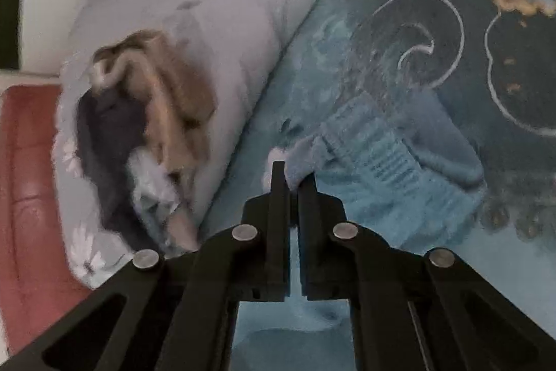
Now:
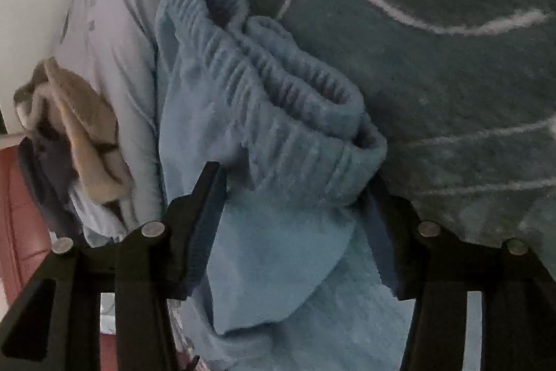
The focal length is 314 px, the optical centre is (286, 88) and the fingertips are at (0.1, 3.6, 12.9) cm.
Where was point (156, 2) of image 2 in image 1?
[298, 22]
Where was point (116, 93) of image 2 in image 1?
[227, 83]
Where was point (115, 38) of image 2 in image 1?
[245, 38]
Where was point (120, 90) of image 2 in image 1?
[235, 82]
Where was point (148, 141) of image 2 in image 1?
[241, 127]
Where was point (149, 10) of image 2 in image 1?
[290, 25]
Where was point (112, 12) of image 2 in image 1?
[247, 16]
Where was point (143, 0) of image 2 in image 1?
[287, 18]
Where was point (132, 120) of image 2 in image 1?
[235, 108]
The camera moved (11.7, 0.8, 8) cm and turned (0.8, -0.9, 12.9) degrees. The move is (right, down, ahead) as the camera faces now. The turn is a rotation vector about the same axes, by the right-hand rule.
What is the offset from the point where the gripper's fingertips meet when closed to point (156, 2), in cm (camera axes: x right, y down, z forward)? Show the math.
Match in image 1: (298, 22)
Lens distortion: too large to triangulate
Depth by eye ≈ 25.5 cm
Right of the camera ≈ -11.6 cm
Down from the camera ≈ -7.6 cm
Offset = (right, down, depth) - fingertips = (-11.6, -7.6, 25.5) - (0.1, 3.6, 12.9) = (-11.7, -11.2, 12.6) cm
Is that point where the fingertips would close? no
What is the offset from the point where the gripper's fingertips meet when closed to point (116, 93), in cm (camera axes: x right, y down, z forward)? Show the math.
Match in image 1: (227, 83)
Lens distortion: too large to triangulate
Depth by eye ≈ 30.4 cm
Right of the camera ≈ -18.5 cm
Down from the camera ≈ 0.6 cm
Offset = (right, down, depth) - fingertips = (-18.5, 0.6, 30.4) - (0.1, 3.6, 12.9) = (-18.6, -3.0, 17.5) cm
Is that point where the fingertips would close? no
